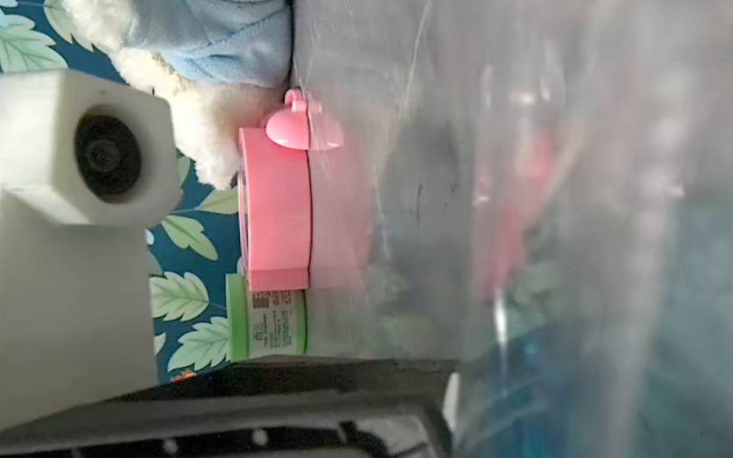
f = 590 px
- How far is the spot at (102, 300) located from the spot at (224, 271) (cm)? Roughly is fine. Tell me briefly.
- Measured in 3D, the distance from the spot at (102, 300) to the spot at (224, 271) is 45 centimetres.
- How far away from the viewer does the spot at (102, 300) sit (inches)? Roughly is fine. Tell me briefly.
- The spot at (102, 300) sits 6 inches from the camera.
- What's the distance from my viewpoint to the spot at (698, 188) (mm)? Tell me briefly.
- Measured from the camera, the spot at (698, 188) is 85 millimetres away.
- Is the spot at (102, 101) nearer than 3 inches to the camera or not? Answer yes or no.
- no
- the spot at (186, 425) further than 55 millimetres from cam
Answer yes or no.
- yes
